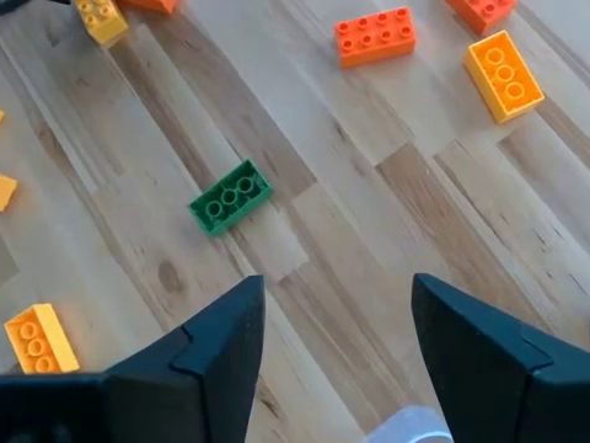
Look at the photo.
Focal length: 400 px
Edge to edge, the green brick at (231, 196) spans 36 millimeters.
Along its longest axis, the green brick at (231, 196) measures 65 millimeters.
